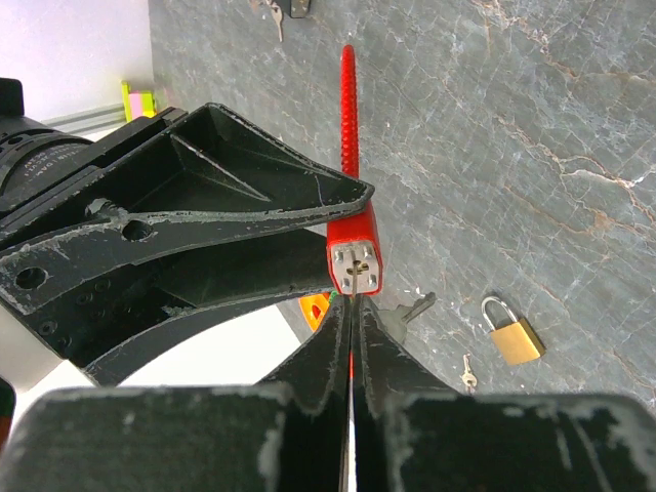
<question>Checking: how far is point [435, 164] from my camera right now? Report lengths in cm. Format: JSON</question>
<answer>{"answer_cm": 34.0}</answer>
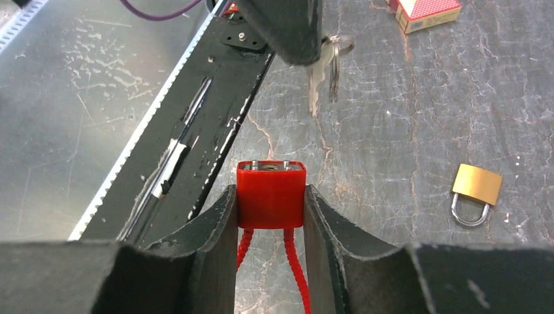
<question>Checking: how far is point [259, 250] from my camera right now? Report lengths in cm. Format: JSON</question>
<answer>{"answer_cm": 28.3}</answer>
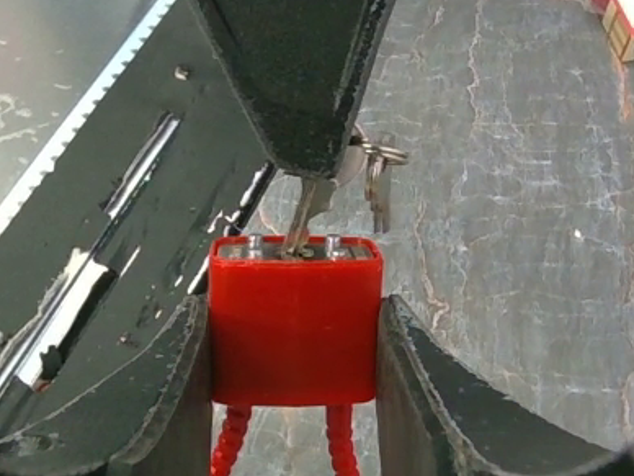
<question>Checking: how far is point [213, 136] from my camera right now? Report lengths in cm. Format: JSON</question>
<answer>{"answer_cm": 40.4}</answer>
